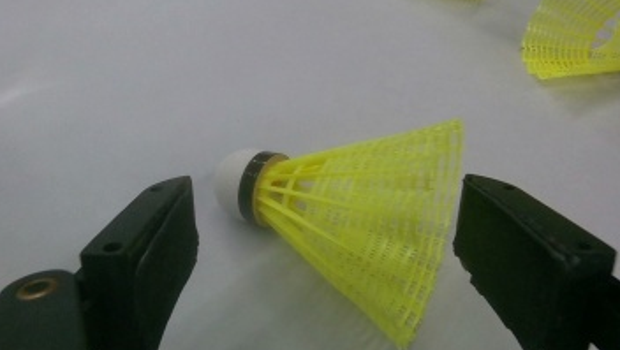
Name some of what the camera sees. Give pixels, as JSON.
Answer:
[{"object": "mesh-skirted yellow shuttlecock", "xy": [346, 217]}]

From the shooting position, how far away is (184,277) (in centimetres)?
8.9

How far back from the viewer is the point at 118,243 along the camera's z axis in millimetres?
67

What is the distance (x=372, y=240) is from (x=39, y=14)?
26.0 centimetres

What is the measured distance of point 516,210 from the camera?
0.08m

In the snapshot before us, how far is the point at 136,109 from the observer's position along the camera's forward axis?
18.3cm

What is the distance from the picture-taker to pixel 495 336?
12.6cm

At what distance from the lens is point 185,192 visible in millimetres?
91

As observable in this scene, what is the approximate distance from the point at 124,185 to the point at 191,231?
2.98 inches

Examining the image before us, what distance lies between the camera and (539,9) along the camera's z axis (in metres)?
0.23

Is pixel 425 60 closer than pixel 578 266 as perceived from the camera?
No

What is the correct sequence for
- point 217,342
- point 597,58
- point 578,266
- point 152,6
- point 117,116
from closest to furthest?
1. point 578,266
2. point 217,342
3. point 117,116
4. point 597,58
5. point 152,6

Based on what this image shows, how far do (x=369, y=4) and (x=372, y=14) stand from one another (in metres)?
0.01

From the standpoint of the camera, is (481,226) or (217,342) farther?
(217,342)

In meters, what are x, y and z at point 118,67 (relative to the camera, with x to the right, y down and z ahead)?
(-0.105, -0.059, 0.204)

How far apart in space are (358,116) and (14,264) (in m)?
0.15

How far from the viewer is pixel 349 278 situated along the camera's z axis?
0.11m

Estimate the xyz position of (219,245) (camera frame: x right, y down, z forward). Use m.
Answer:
(-0.034, 0.026, 0.140)
